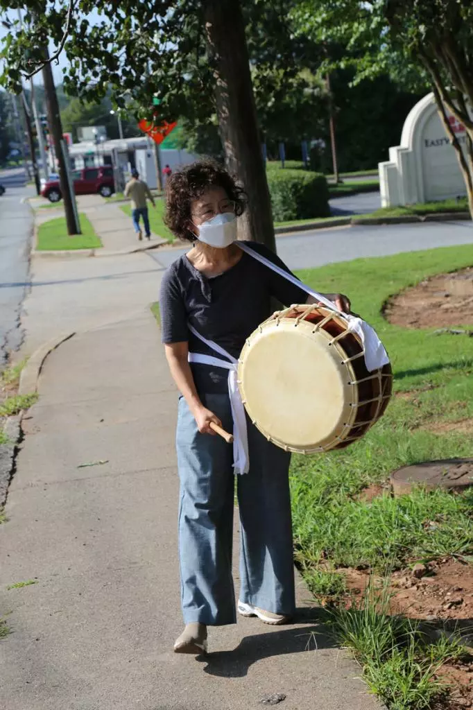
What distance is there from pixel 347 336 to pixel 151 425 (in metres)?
4.41

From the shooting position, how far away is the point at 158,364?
9852 mm

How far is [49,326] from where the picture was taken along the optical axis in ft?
44.7

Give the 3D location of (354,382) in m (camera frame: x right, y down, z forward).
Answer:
(0.41, 0.10, 3.34)

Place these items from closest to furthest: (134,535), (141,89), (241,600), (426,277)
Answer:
(241,600)
(134,535)
(141,89)
(426,277)

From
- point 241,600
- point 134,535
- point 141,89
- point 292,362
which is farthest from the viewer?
point 141,89

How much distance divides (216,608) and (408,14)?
5912mm

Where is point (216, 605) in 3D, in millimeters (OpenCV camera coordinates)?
(-82, 1001, 3797)

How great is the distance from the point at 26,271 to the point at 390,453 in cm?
1669

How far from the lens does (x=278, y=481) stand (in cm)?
386

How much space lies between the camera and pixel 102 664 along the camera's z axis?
149 inches

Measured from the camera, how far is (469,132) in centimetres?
913

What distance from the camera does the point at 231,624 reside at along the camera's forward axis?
396cm

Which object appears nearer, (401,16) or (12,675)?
(12,675)

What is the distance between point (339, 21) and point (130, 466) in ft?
38.9

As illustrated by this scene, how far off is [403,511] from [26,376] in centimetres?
601

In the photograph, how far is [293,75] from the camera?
8094mm

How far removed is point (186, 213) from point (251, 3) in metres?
3.58

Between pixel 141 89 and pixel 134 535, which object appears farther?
pixel 141 89

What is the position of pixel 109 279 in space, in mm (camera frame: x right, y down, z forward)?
(-2413, -1435, 18141)

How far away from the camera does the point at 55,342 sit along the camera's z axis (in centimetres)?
1173

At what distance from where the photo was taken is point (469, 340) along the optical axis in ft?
28.6

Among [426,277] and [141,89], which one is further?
[426,277]
